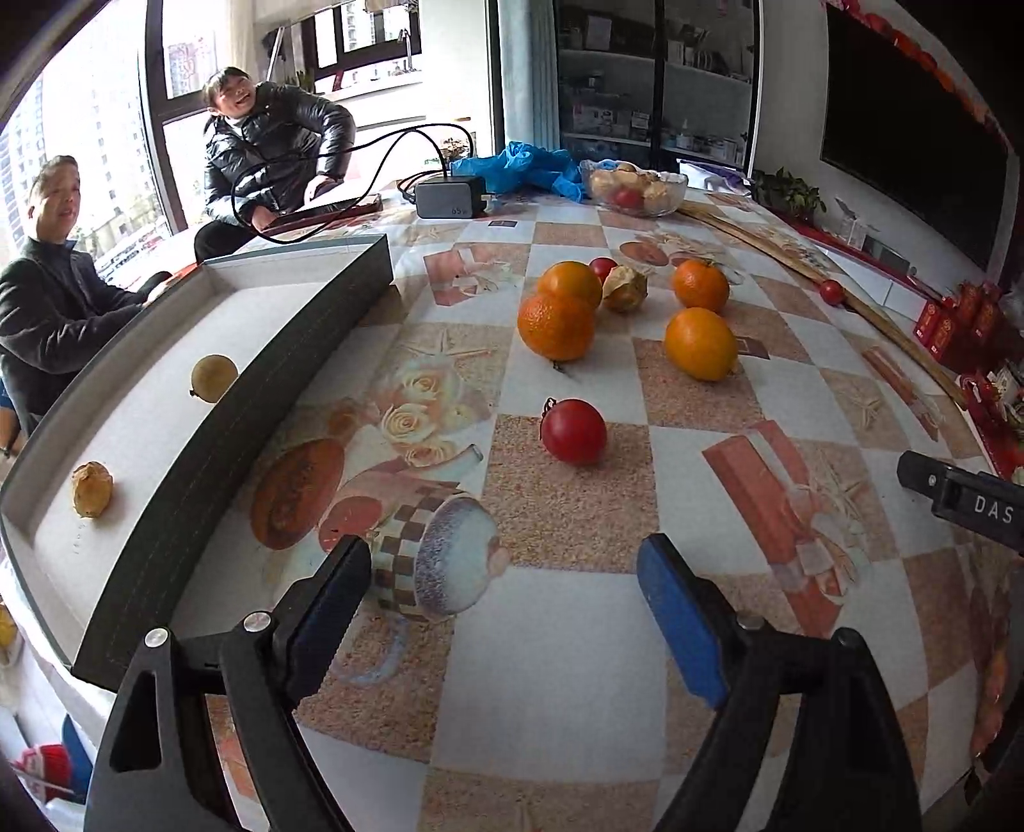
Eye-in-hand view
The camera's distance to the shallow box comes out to 108 mm.
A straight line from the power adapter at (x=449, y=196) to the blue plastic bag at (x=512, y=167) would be 107 mm long.
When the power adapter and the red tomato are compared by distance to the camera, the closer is the red tomato.
